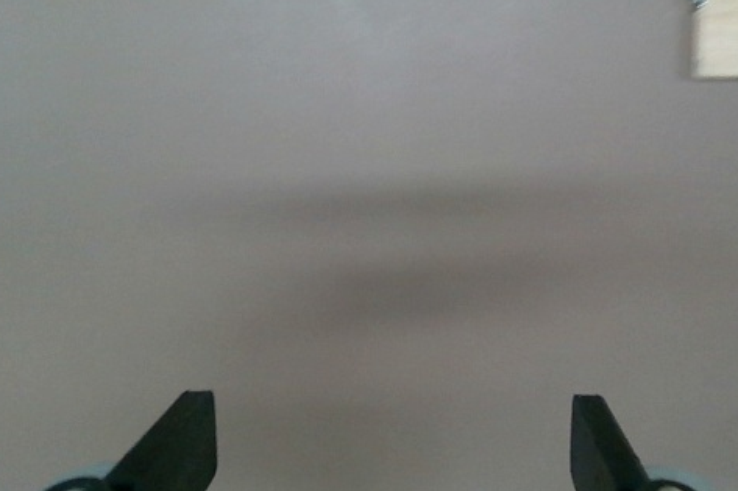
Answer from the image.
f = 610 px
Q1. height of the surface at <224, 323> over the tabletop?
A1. It's 0.000 m up.

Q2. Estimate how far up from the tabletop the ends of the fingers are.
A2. The tips are 0.385 m up.

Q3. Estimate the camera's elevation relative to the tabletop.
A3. The camera is at 0.538 m.

